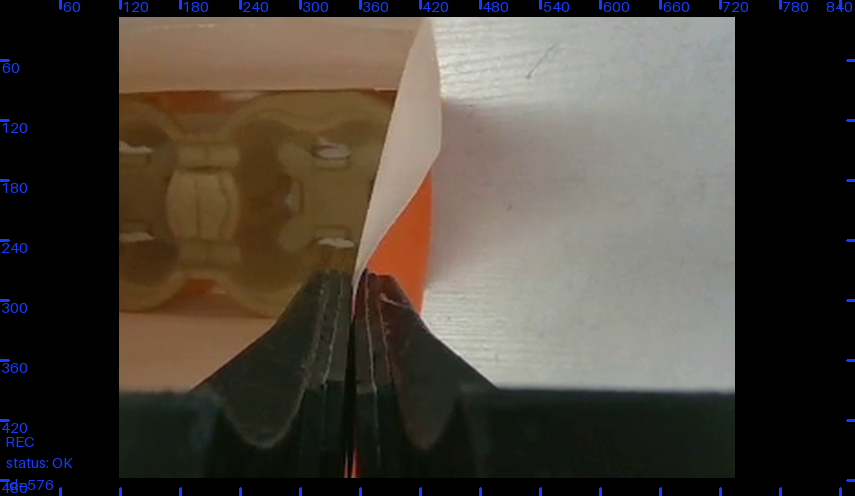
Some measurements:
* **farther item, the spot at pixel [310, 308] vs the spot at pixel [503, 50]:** The spot at pixel [503, 50]
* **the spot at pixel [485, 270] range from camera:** 39.0 cm
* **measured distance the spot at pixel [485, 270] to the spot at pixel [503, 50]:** 11.5 cm
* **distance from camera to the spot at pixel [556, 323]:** 38.9 cm
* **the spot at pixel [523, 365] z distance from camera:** 39.5 cm
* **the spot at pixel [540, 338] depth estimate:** 39.2 cm
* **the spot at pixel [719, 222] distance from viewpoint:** 37.0 cm
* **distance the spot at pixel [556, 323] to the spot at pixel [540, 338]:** 1.2 cm
